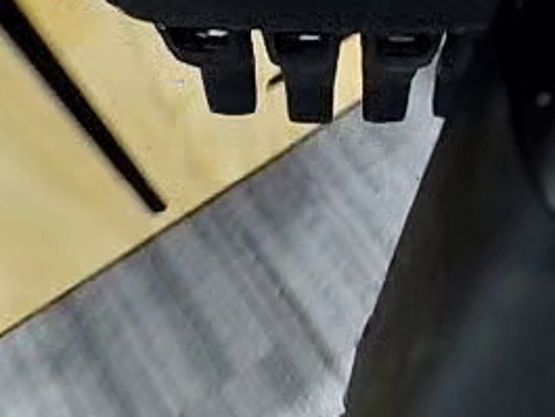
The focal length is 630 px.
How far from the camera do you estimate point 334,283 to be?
0.638 metres

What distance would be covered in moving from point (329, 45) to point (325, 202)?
54.1 centimetres

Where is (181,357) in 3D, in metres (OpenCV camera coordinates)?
(-0.092, 0.146, 0.636)

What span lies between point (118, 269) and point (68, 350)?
91 millimetres

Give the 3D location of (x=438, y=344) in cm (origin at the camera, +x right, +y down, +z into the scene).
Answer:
(1.5, 1.3, 5.9)

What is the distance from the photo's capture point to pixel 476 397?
58mm

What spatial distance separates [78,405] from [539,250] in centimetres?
65.1

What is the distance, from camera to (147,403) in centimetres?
62.6

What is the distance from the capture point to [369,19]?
0.072 meters

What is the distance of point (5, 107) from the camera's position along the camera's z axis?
352 mm

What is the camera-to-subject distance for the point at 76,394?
25.18 inches

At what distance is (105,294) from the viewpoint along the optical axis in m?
0.669

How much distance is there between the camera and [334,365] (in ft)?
2.000

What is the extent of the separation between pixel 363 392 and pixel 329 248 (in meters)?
0.579

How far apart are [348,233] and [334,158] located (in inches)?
3.46

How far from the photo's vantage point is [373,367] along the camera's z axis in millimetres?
72

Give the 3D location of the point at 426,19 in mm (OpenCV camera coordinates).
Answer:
(17, -21, 70)

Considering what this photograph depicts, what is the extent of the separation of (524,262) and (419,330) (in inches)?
0.62
